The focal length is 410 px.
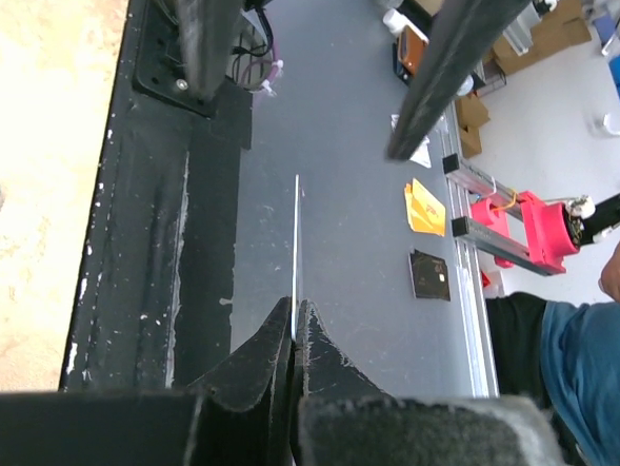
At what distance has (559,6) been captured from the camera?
2.288m

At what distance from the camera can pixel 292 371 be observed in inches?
3.29

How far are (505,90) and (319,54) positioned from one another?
8.413ft

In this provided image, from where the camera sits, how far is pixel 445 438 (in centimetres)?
3.0

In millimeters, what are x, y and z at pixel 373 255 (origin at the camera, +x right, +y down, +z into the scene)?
(74, 27, 479)

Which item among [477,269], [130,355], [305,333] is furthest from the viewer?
[477,269]

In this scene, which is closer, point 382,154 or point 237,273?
point 237,273

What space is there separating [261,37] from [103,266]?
0.944 ft

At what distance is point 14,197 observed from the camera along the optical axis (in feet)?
0.831

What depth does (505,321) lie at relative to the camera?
3.188ft

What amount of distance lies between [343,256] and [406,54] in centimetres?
37.1

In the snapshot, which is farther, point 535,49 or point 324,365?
point 535,49

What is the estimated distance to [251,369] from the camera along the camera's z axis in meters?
0.084

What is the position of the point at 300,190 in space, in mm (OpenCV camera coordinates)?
(-10, -43, 422)

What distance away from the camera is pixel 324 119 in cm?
48.3

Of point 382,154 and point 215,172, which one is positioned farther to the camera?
point 382,154

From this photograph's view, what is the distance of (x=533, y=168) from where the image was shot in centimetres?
240.2

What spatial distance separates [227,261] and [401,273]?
251 mm

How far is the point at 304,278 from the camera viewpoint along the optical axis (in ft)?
1.292

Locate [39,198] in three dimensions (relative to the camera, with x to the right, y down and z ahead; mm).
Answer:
(-171, -22, 262)

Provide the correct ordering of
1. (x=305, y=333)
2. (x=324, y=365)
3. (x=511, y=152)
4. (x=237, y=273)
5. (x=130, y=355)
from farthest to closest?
(x=511, y=152) > (x=237, y=273) > (x=130, y=355) > (x=305, y=333) > (x=324, y=365)

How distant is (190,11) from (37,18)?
27.5cm

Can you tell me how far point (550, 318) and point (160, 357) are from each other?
93.4 cm
